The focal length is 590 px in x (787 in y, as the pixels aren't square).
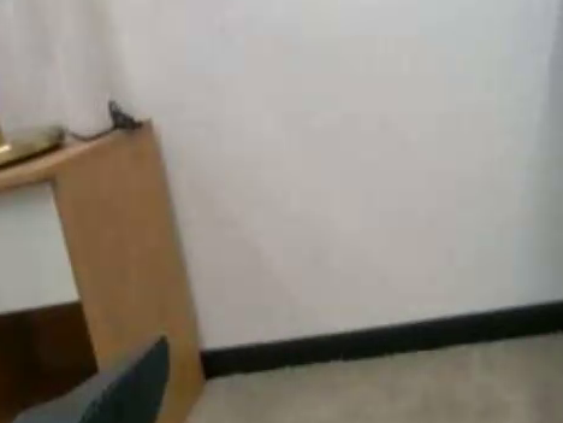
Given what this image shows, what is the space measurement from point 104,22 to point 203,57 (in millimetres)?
205

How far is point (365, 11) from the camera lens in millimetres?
1075

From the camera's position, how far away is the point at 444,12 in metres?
1.037

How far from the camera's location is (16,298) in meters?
0.986

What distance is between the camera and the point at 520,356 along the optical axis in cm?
106.2

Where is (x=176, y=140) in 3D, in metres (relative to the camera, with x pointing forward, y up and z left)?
(1.226, 0.104, 0.203)

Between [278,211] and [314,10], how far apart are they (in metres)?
0.298

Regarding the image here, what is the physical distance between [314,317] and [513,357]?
0.402 m

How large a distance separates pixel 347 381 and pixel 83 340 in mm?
584

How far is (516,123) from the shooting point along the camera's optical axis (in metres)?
1.039

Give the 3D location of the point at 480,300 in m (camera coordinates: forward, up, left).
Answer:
(1.123, -0.131, -0.393)

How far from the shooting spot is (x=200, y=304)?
50.61 inches

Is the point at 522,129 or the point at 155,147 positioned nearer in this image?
the point at 522,129

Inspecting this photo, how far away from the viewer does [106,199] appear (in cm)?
103.9

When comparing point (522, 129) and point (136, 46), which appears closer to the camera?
point (522, 129)

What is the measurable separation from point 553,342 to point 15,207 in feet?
3.097

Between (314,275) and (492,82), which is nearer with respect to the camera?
(492,82)

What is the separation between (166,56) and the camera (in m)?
1.195

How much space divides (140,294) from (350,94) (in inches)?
18.57

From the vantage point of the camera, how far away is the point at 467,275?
1120mm

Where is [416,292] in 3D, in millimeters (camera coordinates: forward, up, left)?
(1154, -121, -272)
